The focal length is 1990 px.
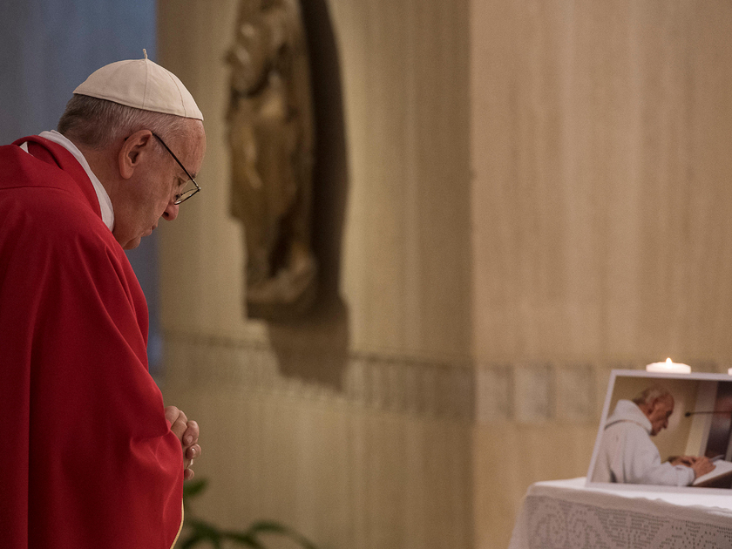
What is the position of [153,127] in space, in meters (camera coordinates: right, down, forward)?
(-0.49, -0.34, 4.59)

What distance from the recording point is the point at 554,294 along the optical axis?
8379 millimetres

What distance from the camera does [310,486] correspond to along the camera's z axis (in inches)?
410

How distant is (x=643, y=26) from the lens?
28.0 ft

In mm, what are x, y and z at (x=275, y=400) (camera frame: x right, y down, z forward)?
(-493, 689, 10897)

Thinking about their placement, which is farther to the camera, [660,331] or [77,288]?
[660,331]

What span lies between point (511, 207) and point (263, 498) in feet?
11.0

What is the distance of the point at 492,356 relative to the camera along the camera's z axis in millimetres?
8316

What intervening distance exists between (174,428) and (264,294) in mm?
5911

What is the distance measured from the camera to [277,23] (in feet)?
32.8

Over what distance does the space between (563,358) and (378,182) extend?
5.24 feet

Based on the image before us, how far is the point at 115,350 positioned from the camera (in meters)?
4.01

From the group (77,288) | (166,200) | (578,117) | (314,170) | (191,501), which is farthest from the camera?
(191,501)

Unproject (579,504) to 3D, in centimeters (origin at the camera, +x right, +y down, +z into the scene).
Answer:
(55, 60, 518)

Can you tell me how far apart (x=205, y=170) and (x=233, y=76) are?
4.91 ft

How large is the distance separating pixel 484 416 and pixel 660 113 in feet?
4.96

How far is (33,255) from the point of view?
3.93 m

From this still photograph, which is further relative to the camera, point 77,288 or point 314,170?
point 314,170

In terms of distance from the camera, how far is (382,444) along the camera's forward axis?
30.9 ft

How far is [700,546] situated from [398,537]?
15.2 feet

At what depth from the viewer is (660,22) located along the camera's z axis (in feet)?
28.1

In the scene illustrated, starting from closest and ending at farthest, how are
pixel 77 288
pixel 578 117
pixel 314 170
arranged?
pixel 77 288 < pixel 578 117 < pixel 314 170

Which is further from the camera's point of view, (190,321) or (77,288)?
(190,321)
